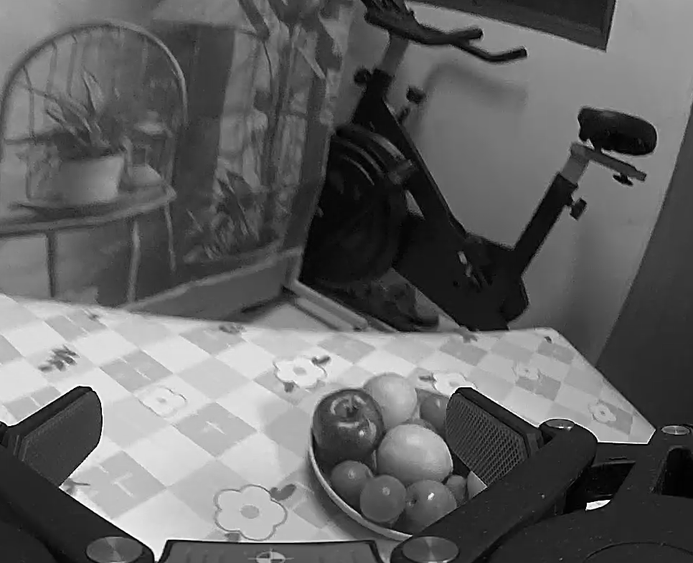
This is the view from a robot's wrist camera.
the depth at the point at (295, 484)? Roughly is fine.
About 424 mm
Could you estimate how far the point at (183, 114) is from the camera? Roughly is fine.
About 997 mm
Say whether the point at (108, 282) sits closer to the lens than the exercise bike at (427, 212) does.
Yes
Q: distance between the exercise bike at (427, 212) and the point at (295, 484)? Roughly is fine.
About 1096 mm
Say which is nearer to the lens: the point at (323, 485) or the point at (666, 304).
The point at (323, 485)
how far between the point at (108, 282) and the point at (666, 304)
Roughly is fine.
About 1087 mm
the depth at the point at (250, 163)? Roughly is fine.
About 1227 mm
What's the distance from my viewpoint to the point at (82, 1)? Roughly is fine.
About 709 mm
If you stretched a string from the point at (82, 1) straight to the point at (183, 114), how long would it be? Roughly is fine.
About 328 mm
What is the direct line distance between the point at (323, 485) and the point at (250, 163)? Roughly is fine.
About 961 mm
